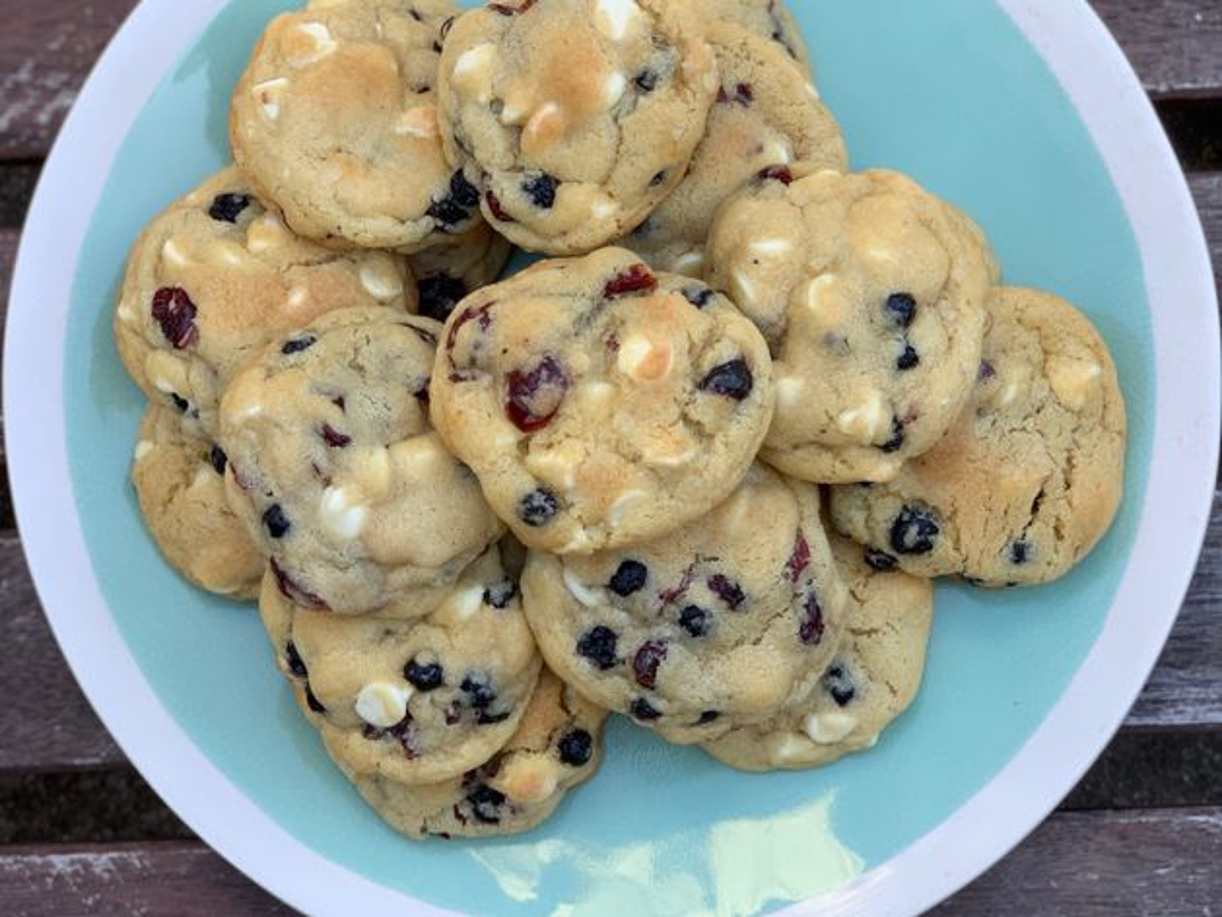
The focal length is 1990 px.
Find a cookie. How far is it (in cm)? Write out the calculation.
Pixel: (603, 401)
Opposite edges: (432, 393), (770, 405)
Size in the image = √((770 - 432)² + (405 - 393)²) = 338 px
True size ≈ 7.4 cm
Depth = focal length × true size / size in the image = 1990 × 7.4 / 338 = 43.6 cm
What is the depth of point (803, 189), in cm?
46.0
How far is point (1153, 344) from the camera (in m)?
0.49
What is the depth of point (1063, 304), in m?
0.49
